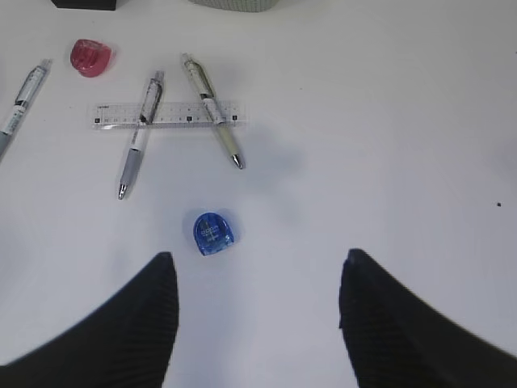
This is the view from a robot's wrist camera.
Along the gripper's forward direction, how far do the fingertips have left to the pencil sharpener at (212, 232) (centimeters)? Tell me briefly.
Estimated 24.3 centimeters.
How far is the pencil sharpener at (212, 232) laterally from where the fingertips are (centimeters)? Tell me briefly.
Roughly 3.9 centimeters to the left.
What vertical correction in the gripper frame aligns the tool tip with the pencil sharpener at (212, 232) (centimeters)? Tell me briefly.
It's 14.1 centimeters down in the gripper's frame.
